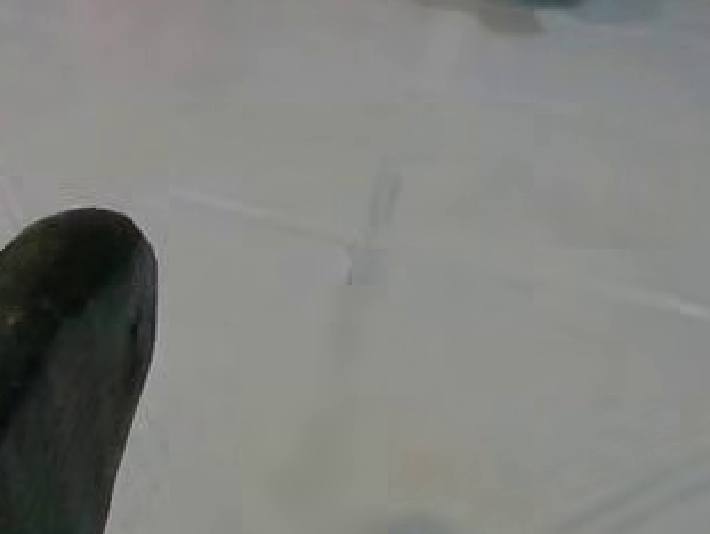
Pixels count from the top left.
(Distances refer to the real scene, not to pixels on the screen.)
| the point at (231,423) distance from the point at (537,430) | 61 millimeters |
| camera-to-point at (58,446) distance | 74 millimeters |
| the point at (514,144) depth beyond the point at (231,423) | 113 millimeters |
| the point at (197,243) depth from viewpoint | 239 millimeters |
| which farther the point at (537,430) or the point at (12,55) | the point at (12,55) |
